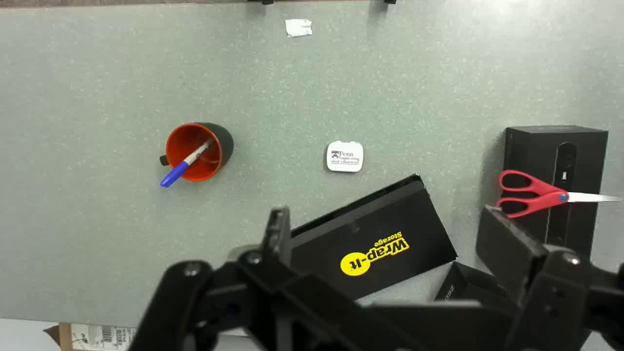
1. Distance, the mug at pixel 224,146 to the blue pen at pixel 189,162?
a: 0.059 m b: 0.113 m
a
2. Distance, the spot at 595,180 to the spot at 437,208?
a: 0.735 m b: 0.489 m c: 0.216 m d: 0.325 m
c
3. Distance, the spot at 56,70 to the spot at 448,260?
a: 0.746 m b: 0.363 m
a
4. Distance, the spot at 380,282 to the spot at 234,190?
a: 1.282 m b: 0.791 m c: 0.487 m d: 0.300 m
d
